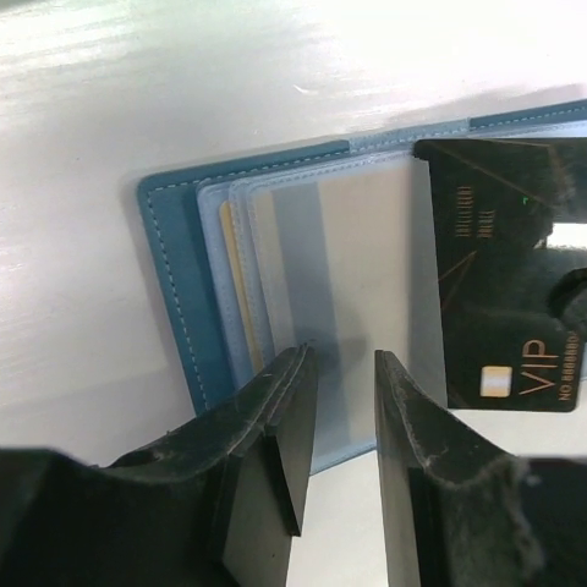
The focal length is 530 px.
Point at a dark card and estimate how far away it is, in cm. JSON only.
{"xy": [517, 188], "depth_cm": 14.7}
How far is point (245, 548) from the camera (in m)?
0.068
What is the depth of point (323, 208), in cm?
14.4
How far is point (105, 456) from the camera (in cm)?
14.2
